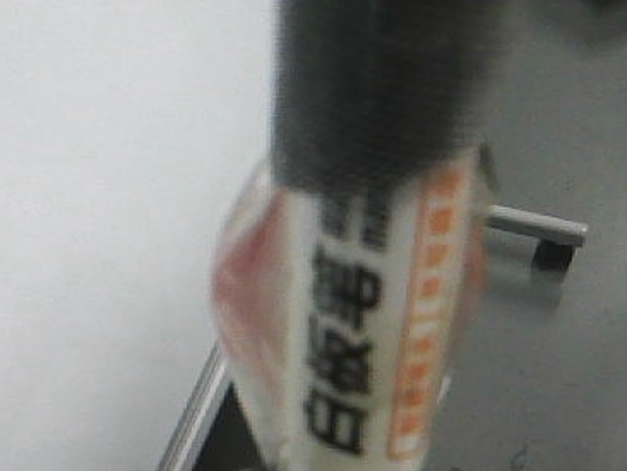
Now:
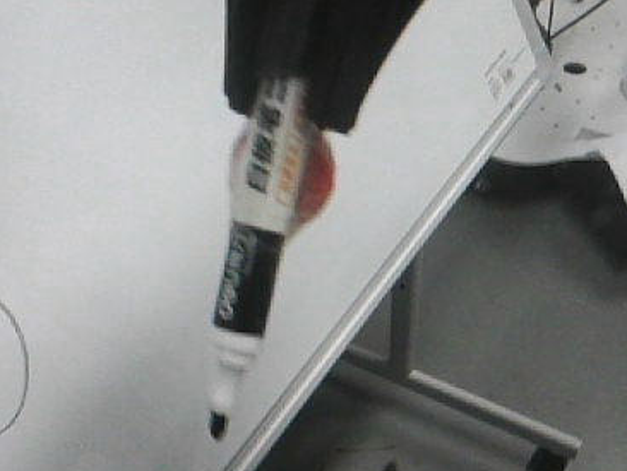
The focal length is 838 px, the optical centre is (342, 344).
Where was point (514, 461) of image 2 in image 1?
[518, 260]
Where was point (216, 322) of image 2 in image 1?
moved
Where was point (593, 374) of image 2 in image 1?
[588, 142]
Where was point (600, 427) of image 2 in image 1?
[604, 201]
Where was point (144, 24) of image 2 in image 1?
out of view
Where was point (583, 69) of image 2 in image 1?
out of view
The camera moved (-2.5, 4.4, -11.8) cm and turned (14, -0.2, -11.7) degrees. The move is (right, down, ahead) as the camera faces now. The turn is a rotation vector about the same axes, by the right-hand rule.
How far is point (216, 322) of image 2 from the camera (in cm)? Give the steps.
Same point in image 1: it moved, so can't triangulate
Depth: about 21.8 cm
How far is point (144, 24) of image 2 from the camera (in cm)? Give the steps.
Same point in image 1: out of view, so can't triangulate
Depth: about 45.8 cm
